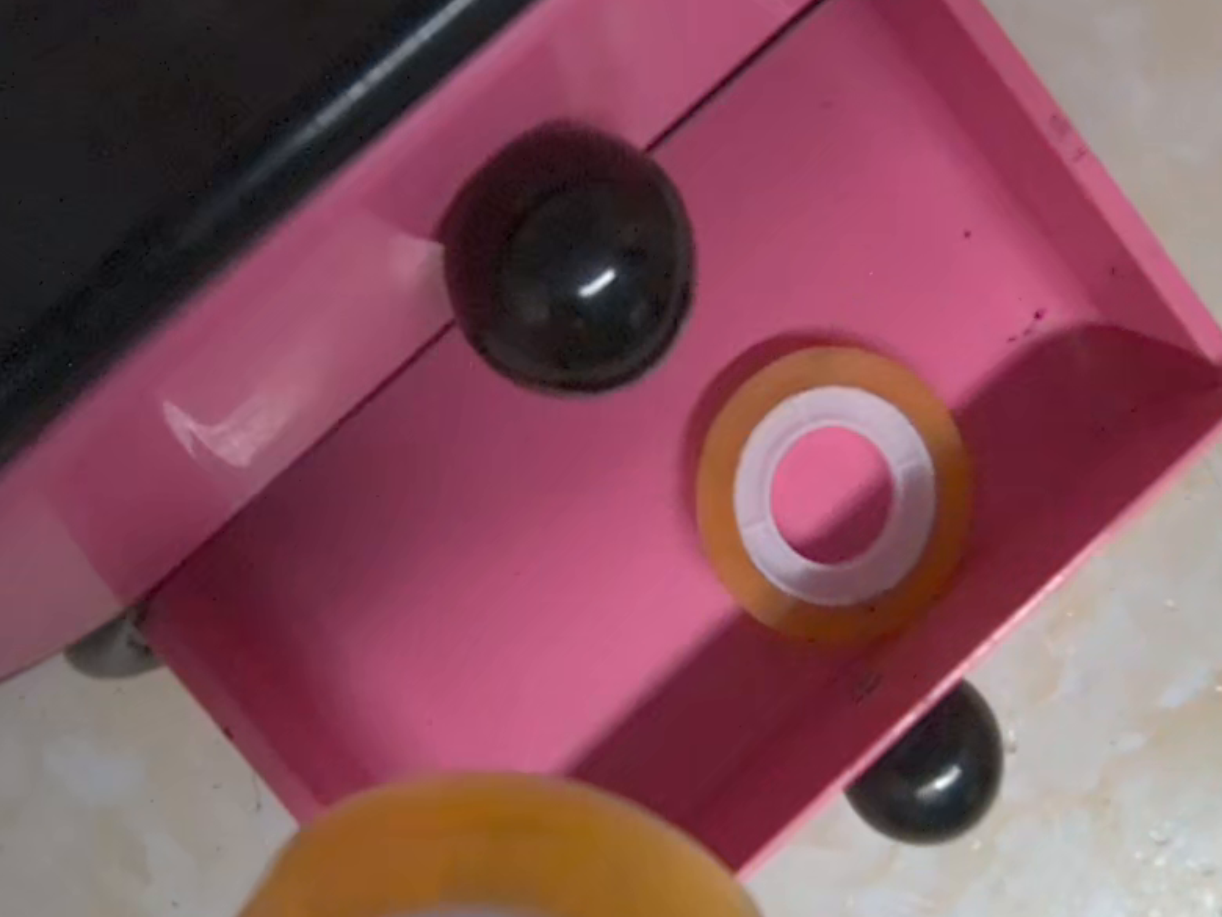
**Depth estimate for the black knob near column 569, row 223, please. (Unit: inches)**
4.5

**will need to grip the black knob near column 569, row 223, how wide is it
(Unit: inches)**
1.1

